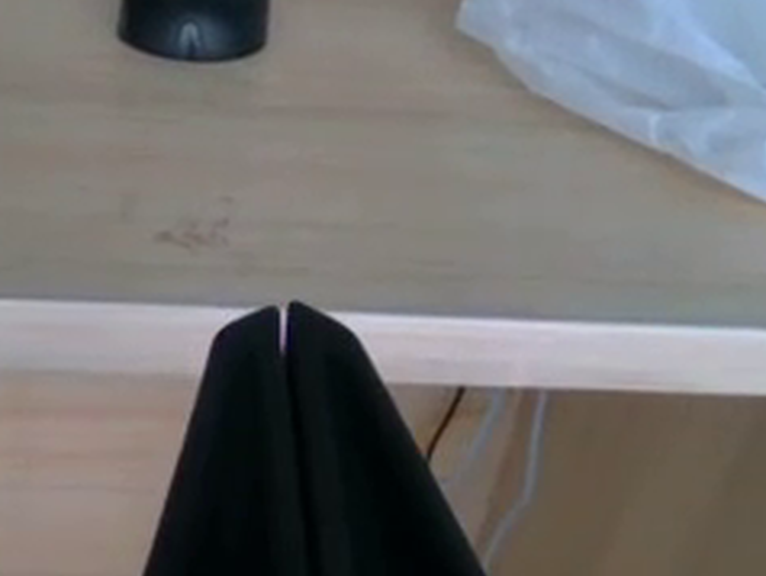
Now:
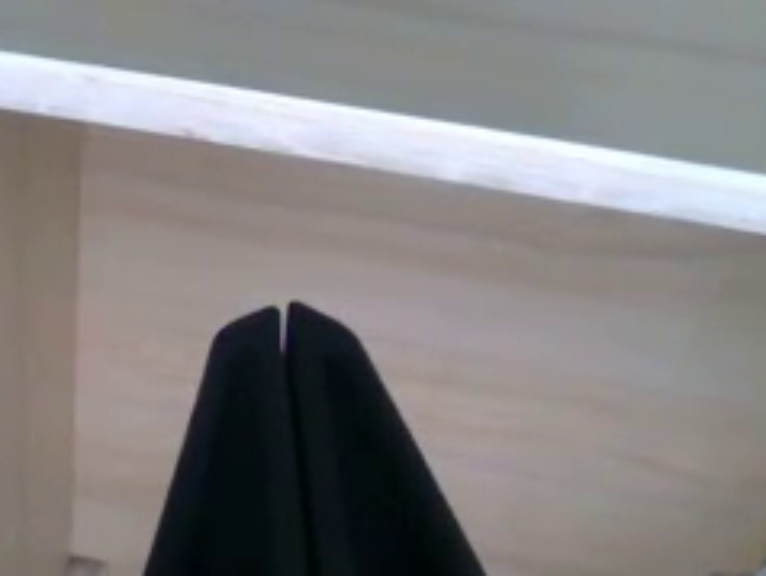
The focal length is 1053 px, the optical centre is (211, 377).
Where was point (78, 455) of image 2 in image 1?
out of view
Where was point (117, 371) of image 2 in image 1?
out of view
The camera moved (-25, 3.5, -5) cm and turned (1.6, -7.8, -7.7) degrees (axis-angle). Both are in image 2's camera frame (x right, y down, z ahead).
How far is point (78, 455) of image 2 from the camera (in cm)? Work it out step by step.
In image 1: out of view, so can't triangulate
Depth ≈ 103.4 cm
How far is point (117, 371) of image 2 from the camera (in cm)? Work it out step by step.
In image 1: out of view, so can't triangulate
Depth ≈ 97.6 cm
